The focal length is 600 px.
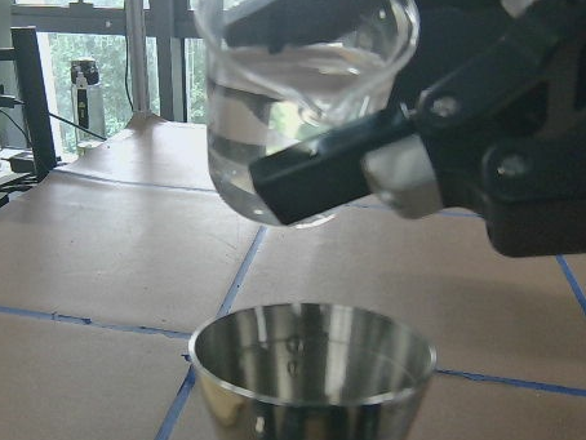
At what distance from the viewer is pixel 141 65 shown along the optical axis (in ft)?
4.21

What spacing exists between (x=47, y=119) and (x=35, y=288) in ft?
1.66

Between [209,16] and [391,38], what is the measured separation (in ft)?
0.14

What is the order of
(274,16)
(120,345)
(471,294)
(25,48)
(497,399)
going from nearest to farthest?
(274,16) < (497,399) < (120,345) < (471,294) < (25,48)

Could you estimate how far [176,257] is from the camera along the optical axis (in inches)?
30.23

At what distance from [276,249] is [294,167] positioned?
2.171 feet

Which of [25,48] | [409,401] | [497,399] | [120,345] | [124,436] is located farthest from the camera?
[25,48]

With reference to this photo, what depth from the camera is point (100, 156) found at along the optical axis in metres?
1.12

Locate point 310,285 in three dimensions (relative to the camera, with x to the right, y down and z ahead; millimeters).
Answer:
(21, 79, 718)

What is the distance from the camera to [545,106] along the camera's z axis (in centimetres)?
13.1

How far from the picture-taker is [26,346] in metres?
0.58

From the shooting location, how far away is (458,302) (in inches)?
27.45

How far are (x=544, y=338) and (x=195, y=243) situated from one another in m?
0.44

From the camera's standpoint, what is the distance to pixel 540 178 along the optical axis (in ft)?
0.39

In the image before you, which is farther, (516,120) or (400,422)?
(400,422)

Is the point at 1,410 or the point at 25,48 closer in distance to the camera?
the point at 1,410

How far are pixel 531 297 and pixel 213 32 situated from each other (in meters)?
0.66

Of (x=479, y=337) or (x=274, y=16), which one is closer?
(x=274, y=16)

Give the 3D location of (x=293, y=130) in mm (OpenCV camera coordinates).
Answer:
(0, -22, 147)

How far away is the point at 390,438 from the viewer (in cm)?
18.8

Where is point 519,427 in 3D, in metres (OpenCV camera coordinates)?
(0.191, 0.176, 0.514)

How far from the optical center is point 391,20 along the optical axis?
14.9cm
